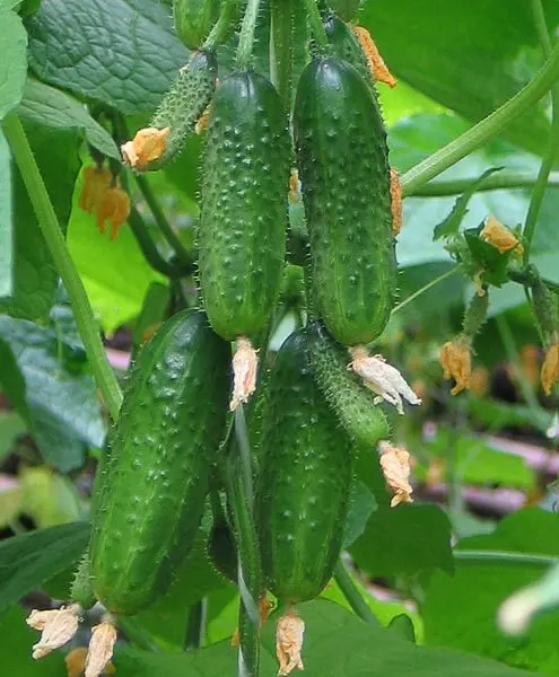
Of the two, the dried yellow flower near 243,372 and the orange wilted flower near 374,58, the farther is the orange wilted flower.
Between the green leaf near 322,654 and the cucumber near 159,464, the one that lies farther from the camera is the green leaf.
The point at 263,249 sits 584 millimetres from the camera.
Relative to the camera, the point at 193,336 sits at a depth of 611 millimetres.
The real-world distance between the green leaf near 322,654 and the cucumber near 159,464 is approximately 161 millimetres.
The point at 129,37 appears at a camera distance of 772 millimetres.
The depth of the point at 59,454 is 977 millimetres.
